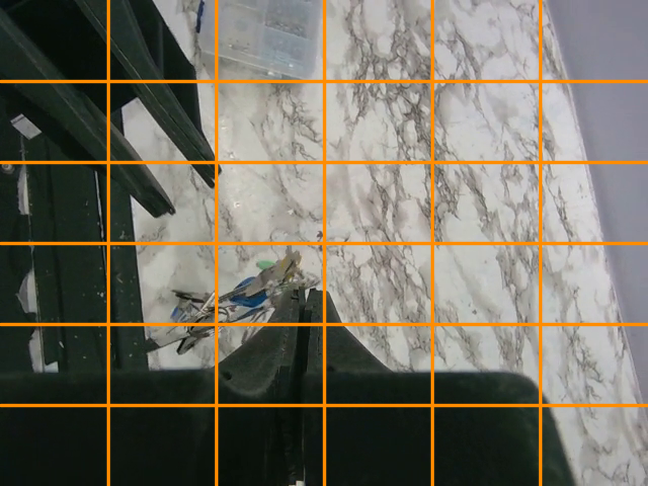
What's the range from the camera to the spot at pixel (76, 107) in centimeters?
Its depth is about 12.7 cm.
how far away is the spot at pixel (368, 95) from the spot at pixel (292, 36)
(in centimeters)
Looks like 12.8 cm.
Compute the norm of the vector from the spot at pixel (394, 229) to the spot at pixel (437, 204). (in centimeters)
Around 8.1 cm.
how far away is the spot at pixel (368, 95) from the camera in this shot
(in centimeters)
The depth is 54.7 cm.
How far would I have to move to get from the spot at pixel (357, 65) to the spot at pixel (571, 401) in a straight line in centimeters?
About 58.2 cm apart.
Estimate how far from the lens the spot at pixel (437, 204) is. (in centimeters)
I'd say 55.8 cm.
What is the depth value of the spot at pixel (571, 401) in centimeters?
It's 58.5 cm away.
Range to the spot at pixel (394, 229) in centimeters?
It's roughly 52.9 cm from the lens.
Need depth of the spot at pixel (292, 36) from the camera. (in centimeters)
Estimated at 48.2 cm.
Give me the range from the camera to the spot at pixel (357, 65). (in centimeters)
About 55.0 cm.
